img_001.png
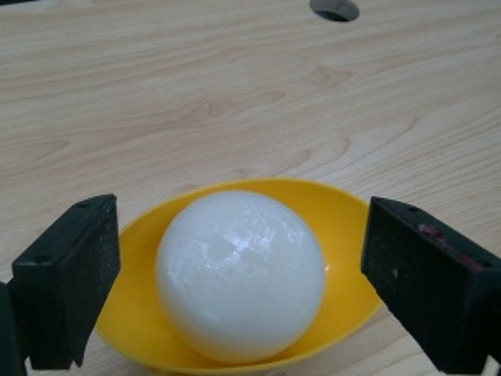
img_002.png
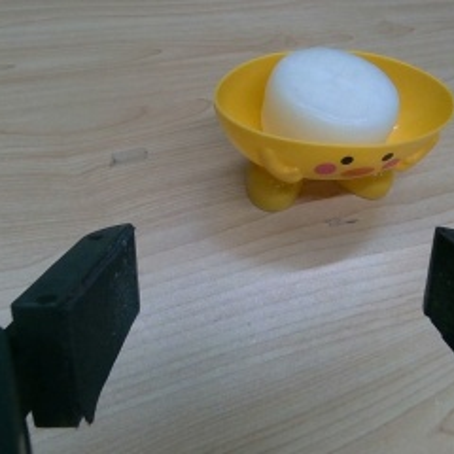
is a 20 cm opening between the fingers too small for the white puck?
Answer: No
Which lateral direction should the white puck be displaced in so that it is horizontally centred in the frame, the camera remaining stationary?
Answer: Left
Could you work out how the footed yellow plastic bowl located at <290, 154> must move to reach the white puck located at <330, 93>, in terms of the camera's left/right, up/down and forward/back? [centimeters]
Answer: Right by 1.9 cm, then up by 2.9 cm, then forward by 0.4 cm
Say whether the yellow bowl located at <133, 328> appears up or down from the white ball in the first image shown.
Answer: Down
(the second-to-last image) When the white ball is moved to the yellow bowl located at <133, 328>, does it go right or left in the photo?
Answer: Left
